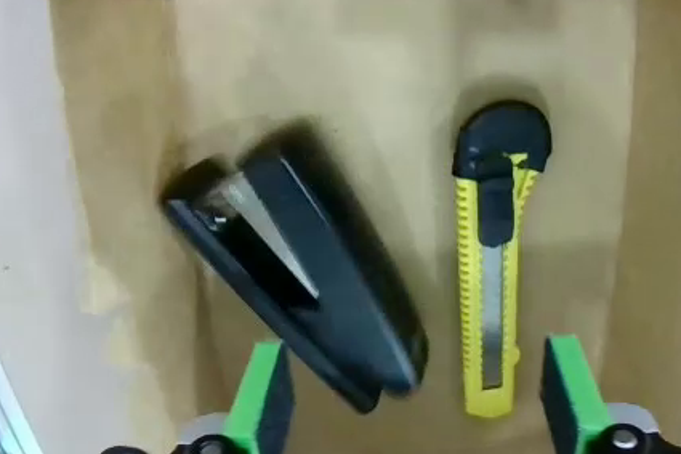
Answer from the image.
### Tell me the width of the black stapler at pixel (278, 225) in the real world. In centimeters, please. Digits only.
5

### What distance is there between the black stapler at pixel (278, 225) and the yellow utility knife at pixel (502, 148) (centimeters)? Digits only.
8

